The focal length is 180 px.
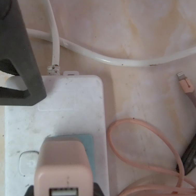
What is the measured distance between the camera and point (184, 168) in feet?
0.62

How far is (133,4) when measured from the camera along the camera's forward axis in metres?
0.20

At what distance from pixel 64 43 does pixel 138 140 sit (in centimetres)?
11.4

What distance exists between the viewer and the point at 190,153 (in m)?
0.19

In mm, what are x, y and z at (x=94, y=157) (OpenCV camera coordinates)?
(-4, 43, 137)

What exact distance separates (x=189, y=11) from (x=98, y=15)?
107mm

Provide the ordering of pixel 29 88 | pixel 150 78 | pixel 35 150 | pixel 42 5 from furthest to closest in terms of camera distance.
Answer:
pixel 150 78, pixel 42 5, pixel 35 150, pixel 29 88

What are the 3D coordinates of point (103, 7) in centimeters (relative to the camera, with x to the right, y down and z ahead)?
(0.4, -8.7, 18.5)

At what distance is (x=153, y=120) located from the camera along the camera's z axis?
7.50 inches

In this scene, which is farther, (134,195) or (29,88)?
(134,195)

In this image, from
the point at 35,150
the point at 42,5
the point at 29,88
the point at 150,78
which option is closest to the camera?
the point at 29,88

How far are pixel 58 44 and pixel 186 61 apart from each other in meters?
0.14

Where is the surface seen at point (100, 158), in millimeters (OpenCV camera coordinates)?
(0, 43, 138)

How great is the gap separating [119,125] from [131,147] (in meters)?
0.02

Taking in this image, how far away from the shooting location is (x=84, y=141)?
5.30 inches

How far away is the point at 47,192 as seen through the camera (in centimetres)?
7.2

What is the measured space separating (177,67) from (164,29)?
0.131 ft

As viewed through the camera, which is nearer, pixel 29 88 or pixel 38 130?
pixel 29 88

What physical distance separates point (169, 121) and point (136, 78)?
2.08 inches

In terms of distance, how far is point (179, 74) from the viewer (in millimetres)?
202

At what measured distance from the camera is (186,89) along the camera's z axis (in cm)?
19.9

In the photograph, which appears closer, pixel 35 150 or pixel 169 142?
pixel 35 150

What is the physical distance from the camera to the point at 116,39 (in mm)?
186
